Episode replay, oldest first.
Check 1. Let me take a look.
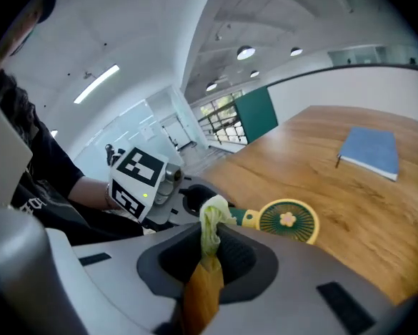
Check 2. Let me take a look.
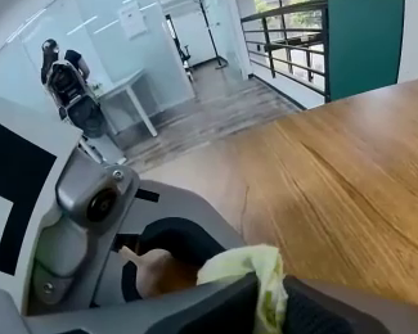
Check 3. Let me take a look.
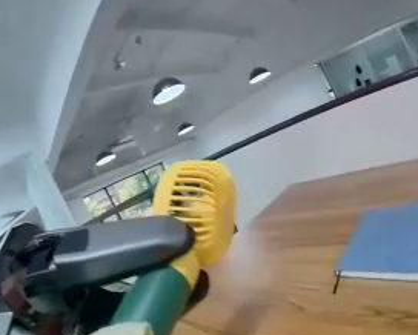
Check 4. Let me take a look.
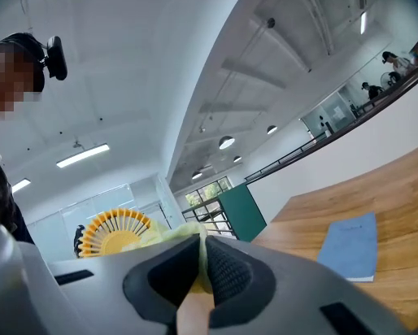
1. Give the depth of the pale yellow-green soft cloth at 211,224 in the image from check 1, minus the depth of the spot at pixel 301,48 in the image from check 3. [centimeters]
-504.4 centimetres
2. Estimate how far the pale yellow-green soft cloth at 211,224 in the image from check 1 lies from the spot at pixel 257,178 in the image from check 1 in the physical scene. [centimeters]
~18.9 centimetres
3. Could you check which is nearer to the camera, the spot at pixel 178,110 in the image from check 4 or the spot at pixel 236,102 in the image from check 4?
The spot at pixel 178,110 in the image from check 4
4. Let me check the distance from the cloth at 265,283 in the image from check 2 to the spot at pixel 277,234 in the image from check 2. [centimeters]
~7.7 centimetres
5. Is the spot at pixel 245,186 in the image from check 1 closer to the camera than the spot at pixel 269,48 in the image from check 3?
Yes
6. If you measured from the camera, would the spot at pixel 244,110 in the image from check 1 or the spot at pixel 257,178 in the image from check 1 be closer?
The spot at pixel 257,178 in the image from check 1
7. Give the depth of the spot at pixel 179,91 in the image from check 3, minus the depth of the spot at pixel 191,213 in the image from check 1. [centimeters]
350.4 centimetres
